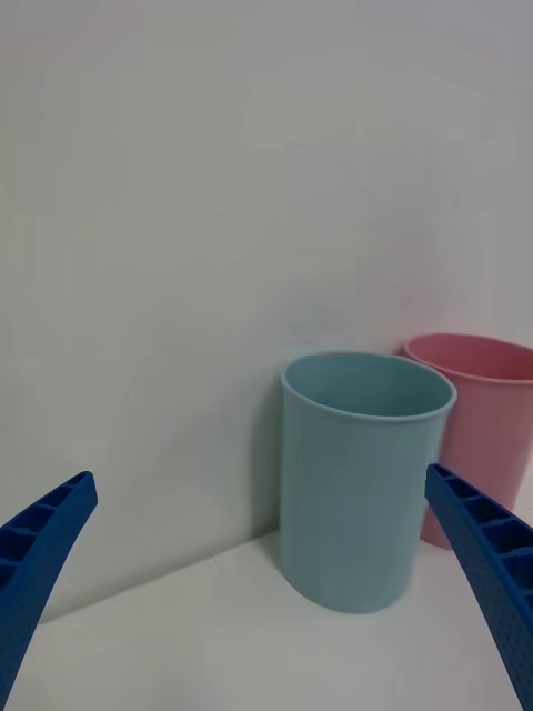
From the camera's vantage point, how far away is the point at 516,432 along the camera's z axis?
45.4 cm

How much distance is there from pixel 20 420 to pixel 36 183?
0.187 m

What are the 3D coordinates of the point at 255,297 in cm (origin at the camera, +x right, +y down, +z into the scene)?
(-0.9, -6.0, 43.2)

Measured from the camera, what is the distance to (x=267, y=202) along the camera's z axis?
1.338 feet

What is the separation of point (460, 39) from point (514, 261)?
0.295 metres

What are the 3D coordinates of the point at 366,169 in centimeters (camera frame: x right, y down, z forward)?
(10.6, -19.6, 45.2)

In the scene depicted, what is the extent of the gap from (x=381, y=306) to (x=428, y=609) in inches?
12.88

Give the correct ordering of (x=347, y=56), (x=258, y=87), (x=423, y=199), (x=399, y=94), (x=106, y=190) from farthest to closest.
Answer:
(x=423, y=199), (x=399, y=94), (x=347, y=56), (x=258, y=87), (x=106, y=190)

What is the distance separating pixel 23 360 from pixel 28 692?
0.890 ft

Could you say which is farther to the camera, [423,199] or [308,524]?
[423,199]

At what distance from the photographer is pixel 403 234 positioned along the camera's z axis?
0.503 meters

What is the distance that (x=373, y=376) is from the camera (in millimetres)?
494

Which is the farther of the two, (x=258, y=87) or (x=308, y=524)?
(x=308, y=524)

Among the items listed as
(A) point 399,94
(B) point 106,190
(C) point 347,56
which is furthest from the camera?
(A) point 399,94

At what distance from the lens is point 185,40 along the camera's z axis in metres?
0.335

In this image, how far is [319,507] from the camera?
399mm

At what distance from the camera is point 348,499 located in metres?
0.385

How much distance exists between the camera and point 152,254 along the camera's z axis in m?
0.371

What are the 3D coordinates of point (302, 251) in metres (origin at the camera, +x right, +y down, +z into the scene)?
(0.038, -0.108, 0.443)

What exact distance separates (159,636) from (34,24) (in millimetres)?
498

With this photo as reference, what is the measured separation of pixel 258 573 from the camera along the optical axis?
1.560ft

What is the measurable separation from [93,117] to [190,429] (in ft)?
0.926
